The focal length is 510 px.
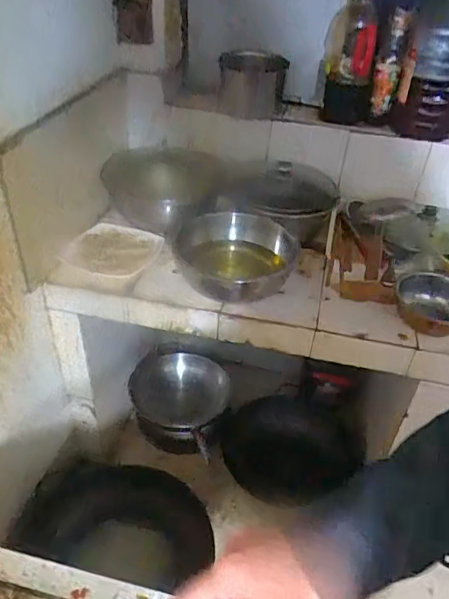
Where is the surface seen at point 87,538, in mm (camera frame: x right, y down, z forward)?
(-328, 571, 1197)

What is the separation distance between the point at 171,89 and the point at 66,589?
115.4 cm

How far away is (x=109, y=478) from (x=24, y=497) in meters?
0.215

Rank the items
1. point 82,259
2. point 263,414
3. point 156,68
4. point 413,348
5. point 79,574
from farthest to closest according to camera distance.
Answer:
point 263,414, point 156,68, point 82,259, point 413,348, point 79,574

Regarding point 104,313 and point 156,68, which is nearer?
point 104,313

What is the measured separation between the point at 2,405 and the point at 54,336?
0.679ft

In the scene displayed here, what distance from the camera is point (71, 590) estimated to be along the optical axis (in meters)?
0.613

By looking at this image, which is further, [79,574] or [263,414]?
[263,414]

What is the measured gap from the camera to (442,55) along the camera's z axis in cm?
116.9

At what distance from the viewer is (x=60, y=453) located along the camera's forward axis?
1284 mm

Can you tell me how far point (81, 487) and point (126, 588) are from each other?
2.348 feet

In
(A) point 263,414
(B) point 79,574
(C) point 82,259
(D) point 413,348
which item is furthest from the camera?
(A) point 263,414

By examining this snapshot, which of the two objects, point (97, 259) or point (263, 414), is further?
point (263, 414)

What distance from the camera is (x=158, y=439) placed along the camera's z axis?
1.542 meters

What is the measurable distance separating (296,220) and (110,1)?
2.174ft

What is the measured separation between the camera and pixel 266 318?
1.033 meters

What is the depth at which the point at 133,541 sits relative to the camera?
48.68 inches

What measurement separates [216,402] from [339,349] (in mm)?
658

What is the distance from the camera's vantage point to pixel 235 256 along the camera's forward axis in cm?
115.8

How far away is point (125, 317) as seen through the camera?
1.098 metres

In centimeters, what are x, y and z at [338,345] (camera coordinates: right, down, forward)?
(23.5, 9.6, 103.5)

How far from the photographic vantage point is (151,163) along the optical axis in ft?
4.260

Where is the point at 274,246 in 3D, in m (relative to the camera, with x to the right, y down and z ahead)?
(0.114, -0.119, 1.148)
